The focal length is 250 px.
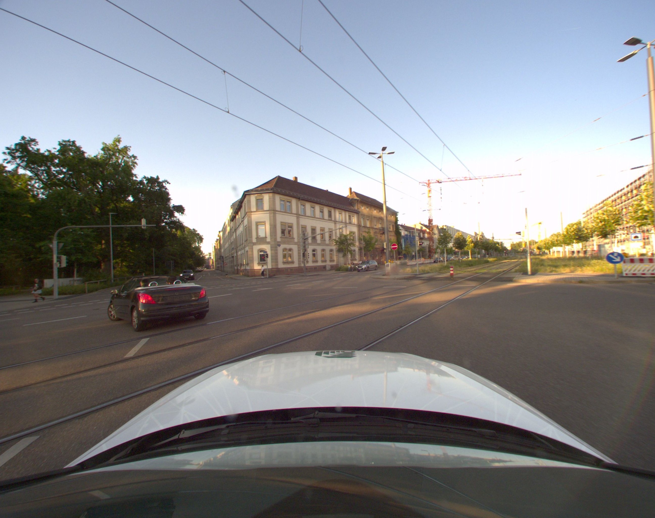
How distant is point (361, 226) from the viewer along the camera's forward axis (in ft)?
180

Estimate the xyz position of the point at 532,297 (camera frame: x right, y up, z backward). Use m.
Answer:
(6.81, -1.33, -8.34)

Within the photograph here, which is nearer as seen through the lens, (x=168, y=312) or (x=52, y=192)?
(x=168, y=312)

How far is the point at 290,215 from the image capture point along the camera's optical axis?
37849 mm

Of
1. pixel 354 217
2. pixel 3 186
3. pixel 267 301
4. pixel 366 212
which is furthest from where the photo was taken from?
pixel 366 212

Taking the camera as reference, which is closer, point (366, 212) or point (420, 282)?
point (420, 282)

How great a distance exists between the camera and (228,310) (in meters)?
8.49

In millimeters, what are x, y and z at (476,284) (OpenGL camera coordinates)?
(7404, -1345, -12564)

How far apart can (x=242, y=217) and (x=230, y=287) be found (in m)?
25.7

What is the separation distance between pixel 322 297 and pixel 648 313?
363 inches

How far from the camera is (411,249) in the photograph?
66.5 meters

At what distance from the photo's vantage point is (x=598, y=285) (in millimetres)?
10381

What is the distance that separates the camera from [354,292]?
38.9ft

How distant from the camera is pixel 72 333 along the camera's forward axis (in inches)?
248

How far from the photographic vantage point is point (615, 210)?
23462 millimetres

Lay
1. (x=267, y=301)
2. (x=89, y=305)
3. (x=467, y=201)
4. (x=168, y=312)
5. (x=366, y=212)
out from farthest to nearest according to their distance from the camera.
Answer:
(x=366, y=212) > (x=467, y=201) > (x=89, y=305) > (x=267, y=301) > (x=168, y=312)

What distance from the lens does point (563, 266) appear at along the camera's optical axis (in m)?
20.8

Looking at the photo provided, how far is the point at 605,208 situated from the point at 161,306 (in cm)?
3680

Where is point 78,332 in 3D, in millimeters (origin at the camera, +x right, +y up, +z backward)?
(-6534, -1915, -6316)

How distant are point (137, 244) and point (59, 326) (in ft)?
115

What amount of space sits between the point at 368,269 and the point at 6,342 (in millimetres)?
33491

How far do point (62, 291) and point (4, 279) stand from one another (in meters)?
41.4

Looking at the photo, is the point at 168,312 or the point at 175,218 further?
the point at 175,218
